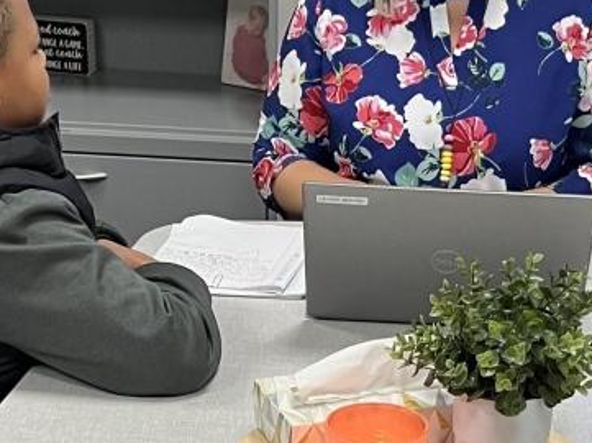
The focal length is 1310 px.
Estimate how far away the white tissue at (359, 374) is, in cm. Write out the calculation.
Endpoints: (293, 393), (407, 367)
Real span ≈ 12.5 cm
Span in pixels = √((407 − 293)² + (393 − 367)²) = 117 px
Distance from the camera = focal length × real span / span in pixels = 1310 × 12.5 / 117 = 140.0 cm
